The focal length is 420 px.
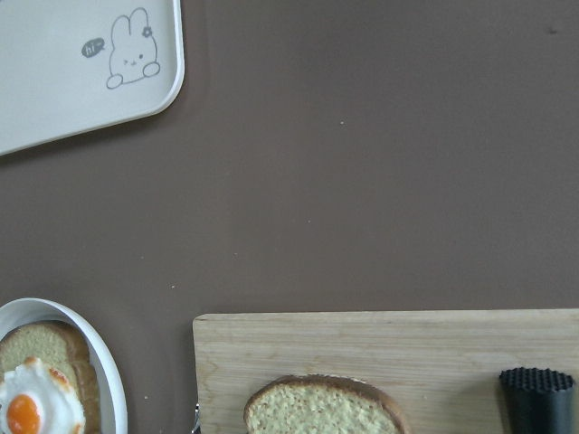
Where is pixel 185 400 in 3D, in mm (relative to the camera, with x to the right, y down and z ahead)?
(-82, 143, 324)

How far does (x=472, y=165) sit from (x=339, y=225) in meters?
0.089

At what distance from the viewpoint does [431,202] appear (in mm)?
255

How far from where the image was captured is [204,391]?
11.70 inches

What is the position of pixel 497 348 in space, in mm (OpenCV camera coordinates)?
(110, 71, 223)

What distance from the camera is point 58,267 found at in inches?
15.31

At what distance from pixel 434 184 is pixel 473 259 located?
0.049 meters

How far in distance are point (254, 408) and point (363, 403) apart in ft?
0.228

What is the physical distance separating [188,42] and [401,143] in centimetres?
19.2

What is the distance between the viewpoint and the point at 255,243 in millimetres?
304

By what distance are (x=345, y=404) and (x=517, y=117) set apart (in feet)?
0.623

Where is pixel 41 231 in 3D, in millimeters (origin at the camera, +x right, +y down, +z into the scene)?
(-239, 15, 401)

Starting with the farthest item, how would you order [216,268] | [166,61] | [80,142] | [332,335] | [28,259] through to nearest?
[28,259] > [80,142] > [166,61] > [216,268] > [332,335]

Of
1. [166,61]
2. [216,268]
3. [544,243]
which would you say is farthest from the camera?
[166,61]

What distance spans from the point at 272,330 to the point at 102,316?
0.175 metres

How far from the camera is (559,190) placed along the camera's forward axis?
22.8 cm

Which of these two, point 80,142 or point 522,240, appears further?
point 80,142

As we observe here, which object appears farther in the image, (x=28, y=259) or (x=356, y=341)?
(x=28, y=259)

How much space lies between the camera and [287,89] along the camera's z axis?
0.297m

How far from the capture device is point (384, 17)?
27.1 cm

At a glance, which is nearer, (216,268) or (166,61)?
(216,268)

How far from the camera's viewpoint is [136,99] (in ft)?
1.159

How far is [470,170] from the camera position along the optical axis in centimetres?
24.7
